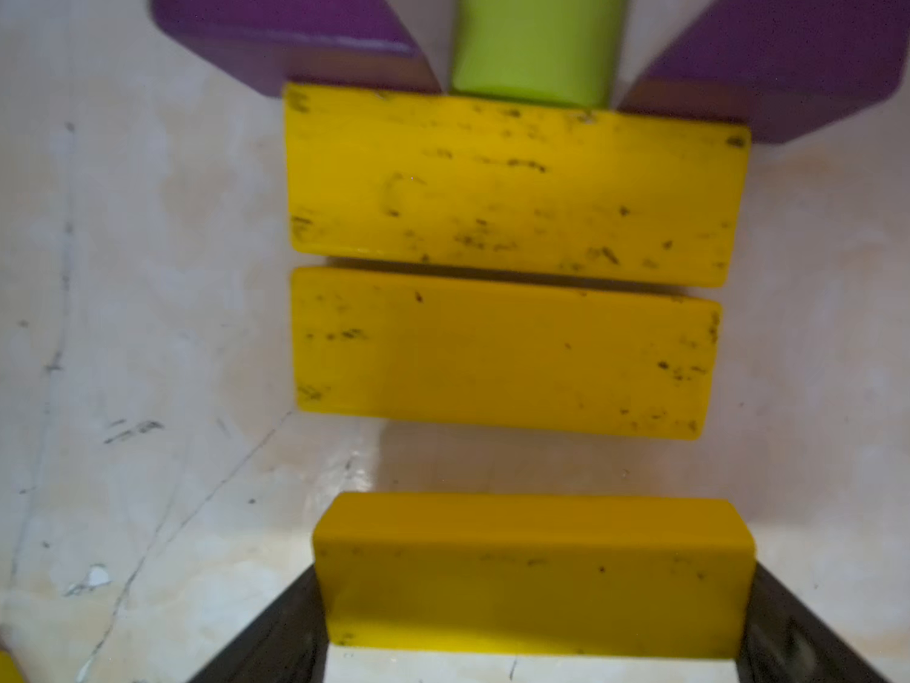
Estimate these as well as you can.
Prompt: need to line up on the purple block near (778, 65), how much each way
No need to be exact. Say it as you would aloud.
Response: right two inches / up four inches

Prompt: What is the two-direction offset between the gripper axis and the shorter yellow block near (412, 348)? No need to be exact. Say it as you would aloud.
Response: left one inch / up two inches

